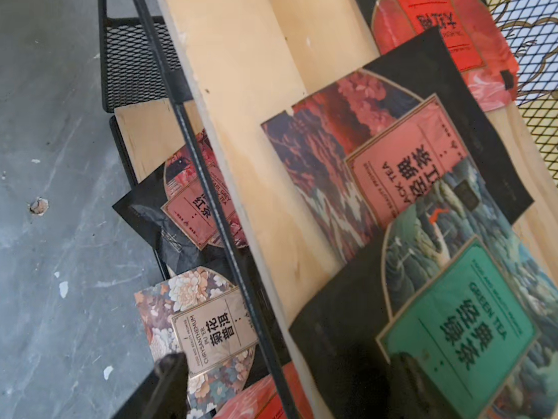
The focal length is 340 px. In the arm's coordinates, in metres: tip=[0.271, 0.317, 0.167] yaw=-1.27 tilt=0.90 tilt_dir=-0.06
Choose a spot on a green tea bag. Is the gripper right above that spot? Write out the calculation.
Green tea bag: pixel (463, 335)
Spot straight below the gripper: (283, 372)
Error right in the picture ~ 0.053 m
Error up in the picture ~ 0.010 m
Picture right, in the arm's axes = (cos(yaw), sin(yaw)) = (cos(-1.27), sin(-1.27)) = (0.296, -0.955)
Picture up, in the arm's axes = (-sin(yaw), cos(yaw)) = (0.955, 0.296)
Move = error right * picture right + error up * picture up = 0.053 * (0.296, -0.955) + 0.010 * (0.955, 0.296) = (0.025, -0.048) m
New position = tip + move = (0.271, 0.317) + (0.025, -0.048) = (0.296, 0.269) m
Distance to move = sqrt(0.025**2 + (-0.048)**2) = 0.054 m
Lined up (within 0.02 m)? 0.054 >= 0.02, so no
